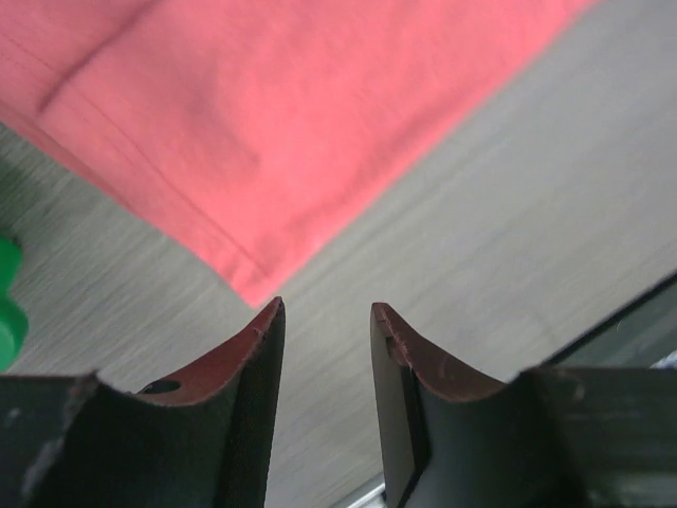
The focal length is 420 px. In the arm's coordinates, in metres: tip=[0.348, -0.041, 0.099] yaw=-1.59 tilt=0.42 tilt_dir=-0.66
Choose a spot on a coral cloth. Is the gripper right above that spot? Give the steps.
Coral cloth: at (245, 124)
Going straight down, the gripper lands at: (290, 211)
Gap right in the picture ≈ -0.018 m
Gap up in the picture ≈ 0.047 m
Picture right, in the arm's axes = (cos(yaw), sin(yaw)) = (cos(-1.59), sin(-1.59)) = (-0.019, -1.000)
Picture up, in the arm's axes = (-sin(yaw), cos(yaw)) = (1.000, -0.019)
Move = gap right * picture right + gap up * picture up = -0.018 * (-0.019, -1.000) + 0.047 * (1.000, -0.019) = (0.047, 0.017) m
Target = tip + move = (0.348, -0.041) + (0.047, 0.017) = (0.395, -0.024) m
Length of the move = sqrt(0.047^2 + 0.017^2) = 0.050 m
Lined up (within 0.02 m)? 0.050 >= 0.02, so no
